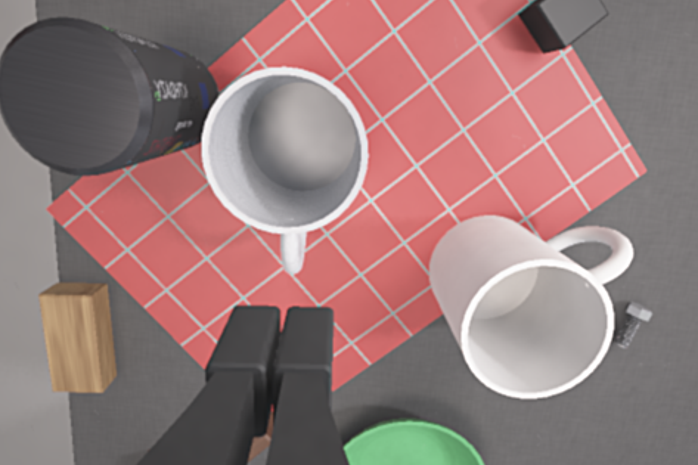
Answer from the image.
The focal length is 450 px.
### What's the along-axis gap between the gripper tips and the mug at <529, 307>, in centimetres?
Around 21.8 centimetres to go.

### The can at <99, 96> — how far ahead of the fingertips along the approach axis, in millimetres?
Approximately 119 millimetres.

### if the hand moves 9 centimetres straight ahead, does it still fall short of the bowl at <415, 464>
yes

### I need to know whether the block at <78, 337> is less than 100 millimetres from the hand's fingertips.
no

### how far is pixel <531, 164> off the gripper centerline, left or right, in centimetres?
Around 14.8 centimetres right.

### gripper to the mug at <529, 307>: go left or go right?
Right, judging by the image.

